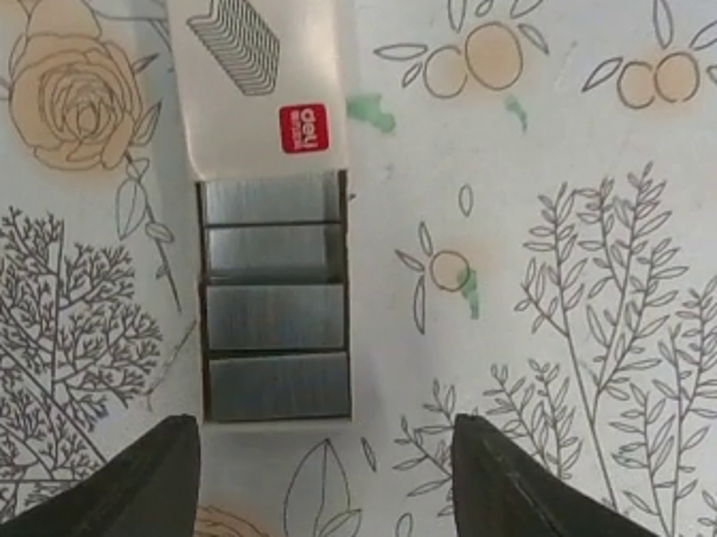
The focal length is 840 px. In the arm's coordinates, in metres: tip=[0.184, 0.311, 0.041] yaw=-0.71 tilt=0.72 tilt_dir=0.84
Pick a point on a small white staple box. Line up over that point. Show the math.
Small white staple box: pixel (257, 41)
Spot straight below the gripper: (323, 413)
Offset right in the picture ~ -0.012 m
Offset up in the picture ~ 0.069 m
Picture right, in the arm's axes = (cos(yaw), sin(yaw)) = (cos(-0.71), sin(-0.71)) = (0.758, -0.652)
Picture up, in the arm's axes = (-sin(yaw), cos(yaw)) = (0.652, 0.758)
Move = offset right * picture right + offset up * picture up = -0.012 * (0.758, -0.652) + 0.069 * (0.652, 0.758) = (0.036, 0.060) m
Goal = tip + move = (0.184, 0.311) + (0.036, 0.060) = (0.220, 0.371) m
Distance to move = sqrt(0.036**2 + 0.060**2) = 0.070 m
Lined up already (within 0.02 m)? 0.070 >= 0.02, so no
